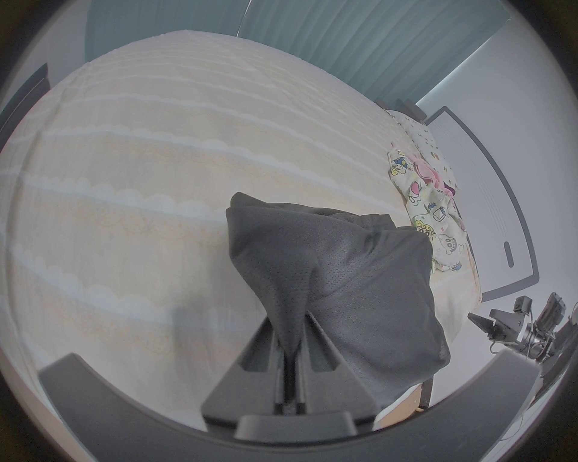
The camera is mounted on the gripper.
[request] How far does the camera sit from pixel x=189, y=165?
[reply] 12.0 cm
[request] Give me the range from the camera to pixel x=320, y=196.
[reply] 17.4 cm
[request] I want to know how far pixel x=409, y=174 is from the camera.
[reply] 28.5 cm
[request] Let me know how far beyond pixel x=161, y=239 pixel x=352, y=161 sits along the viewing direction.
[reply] 15.7 cm
